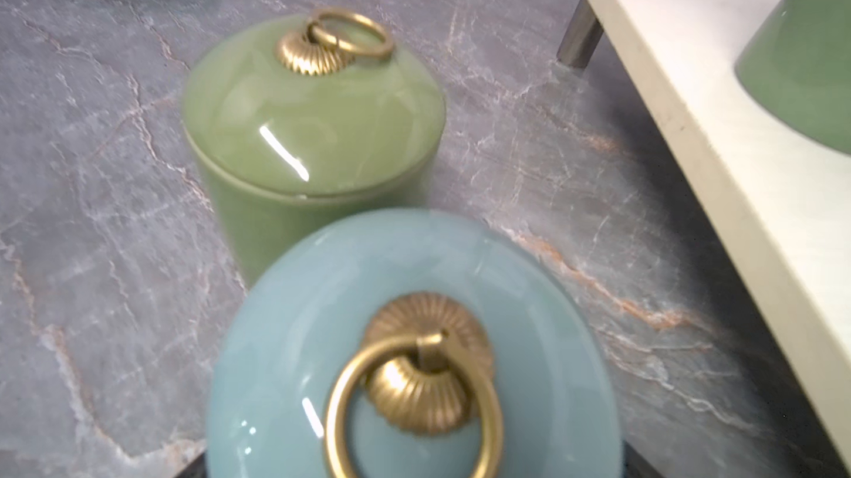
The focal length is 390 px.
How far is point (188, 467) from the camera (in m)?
0.08
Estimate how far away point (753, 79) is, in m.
0.18
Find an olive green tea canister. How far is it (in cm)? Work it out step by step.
Location: (312, 107)
Endpoints: (202, 178), (429, 73)
Apparent size = √((429 - 202)² + (178 - 73)²) = 250 px
Real size ≈ 7.0 cm
Depth = focal length × real size / apparent size = 390 × 7.0 / 250 = 10.9 cm
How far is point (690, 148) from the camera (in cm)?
16.3
